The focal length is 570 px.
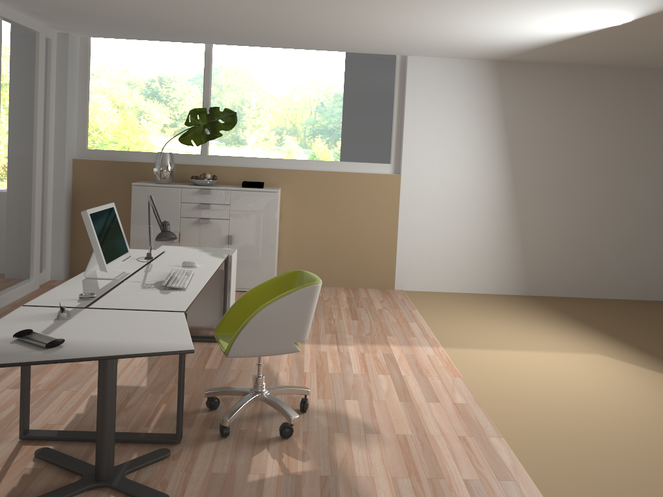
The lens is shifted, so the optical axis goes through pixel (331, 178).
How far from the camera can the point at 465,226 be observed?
254 inches

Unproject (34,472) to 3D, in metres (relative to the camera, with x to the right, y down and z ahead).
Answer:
(-1.36, 1.35, 2.61)

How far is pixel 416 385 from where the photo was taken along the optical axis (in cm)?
381

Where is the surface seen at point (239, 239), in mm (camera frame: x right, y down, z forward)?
(-967, 640, 5970)

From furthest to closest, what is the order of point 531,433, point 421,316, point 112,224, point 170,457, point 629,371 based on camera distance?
point 421,316 → point 629,371 → point 112,224 → point 531,433 → point 170,457

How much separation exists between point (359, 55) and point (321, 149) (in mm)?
1136

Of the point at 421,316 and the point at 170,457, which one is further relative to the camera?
the point at 421,316

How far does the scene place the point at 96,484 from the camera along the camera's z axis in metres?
2.51

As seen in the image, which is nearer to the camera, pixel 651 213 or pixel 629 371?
pixel 629 371

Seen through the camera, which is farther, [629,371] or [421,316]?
[421,316]

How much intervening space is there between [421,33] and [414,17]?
639mm

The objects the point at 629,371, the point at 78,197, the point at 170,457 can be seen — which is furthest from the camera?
the point at 78,197

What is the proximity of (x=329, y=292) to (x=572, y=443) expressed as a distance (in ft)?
10.9

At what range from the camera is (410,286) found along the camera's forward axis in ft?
21.2

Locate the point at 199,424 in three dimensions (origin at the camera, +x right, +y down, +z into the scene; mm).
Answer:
(-724, 1354, 3132)

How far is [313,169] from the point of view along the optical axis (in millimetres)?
6430

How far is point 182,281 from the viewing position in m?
3.39

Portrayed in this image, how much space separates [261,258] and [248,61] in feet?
7.16

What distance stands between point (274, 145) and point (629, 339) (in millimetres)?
3985

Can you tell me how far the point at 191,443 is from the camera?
2.93 metres

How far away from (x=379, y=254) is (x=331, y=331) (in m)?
1.71

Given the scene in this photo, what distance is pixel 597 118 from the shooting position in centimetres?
644

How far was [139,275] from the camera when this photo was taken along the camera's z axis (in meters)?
3.58
